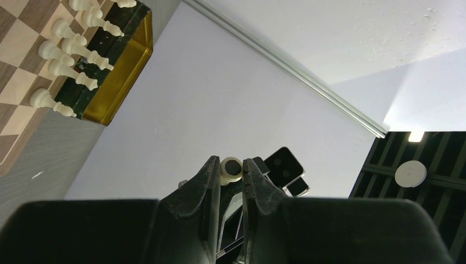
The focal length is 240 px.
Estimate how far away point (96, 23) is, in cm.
23.4
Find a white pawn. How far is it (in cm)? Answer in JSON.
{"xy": [49, 52], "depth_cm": 19.5}
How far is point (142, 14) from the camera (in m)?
0.293
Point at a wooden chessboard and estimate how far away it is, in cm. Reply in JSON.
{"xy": [28, 16], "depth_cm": 16.4}
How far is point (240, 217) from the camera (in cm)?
20.4
